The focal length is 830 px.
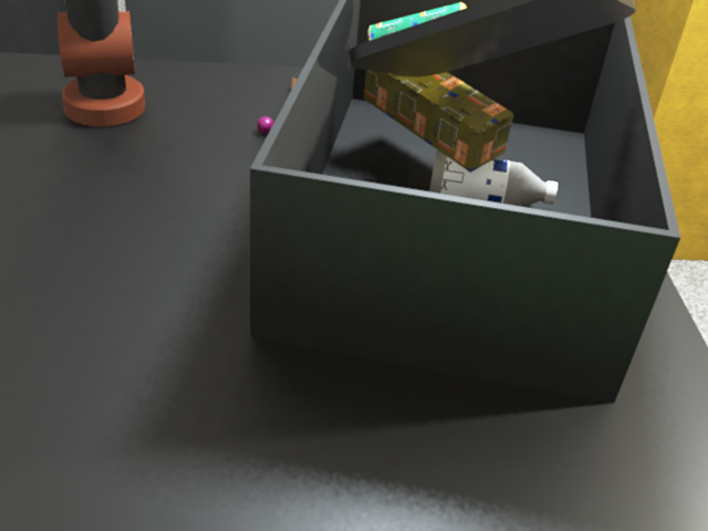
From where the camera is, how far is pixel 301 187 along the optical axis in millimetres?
789

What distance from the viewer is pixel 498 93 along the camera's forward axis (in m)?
1.329

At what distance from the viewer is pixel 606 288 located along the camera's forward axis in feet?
2.616

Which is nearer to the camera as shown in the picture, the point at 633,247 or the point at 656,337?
the point at 633,247

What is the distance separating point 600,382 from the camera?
87.1 centimetres

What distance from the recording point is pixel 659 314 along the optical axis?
3.305 feet

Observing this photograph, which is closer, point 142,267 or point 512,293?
point 512,293

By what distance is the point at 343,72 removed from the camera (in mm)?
1227

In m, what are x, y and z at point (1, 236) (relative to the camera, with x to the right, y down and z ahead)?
(-0.439, -0.037, 1.028)

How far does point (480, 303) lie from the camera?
0.836 metres

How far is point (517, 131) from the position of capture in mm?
1336

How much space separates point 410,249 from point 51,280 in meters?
0.443

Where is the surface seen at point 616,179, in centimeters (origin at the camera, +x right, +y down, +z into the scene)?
(32.4, -10.6, 102.6)

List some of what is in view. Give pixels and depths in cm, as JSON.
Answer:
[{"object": "bottle", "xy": [491, 183], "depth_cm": 110.9}, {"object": "tray", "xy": [483, 34], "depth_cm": 95.5}, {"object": "box", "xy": [444, 114], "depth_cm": 109.0}]

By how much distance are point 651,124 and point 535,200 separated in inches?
9.26

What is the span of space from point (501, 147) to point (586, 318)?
0.367 metres

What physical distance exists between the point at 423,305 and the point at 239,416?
217 mm

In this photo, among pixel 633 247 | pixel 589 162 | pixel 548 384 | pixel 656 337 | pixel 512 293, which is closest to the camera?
pixel 633 247
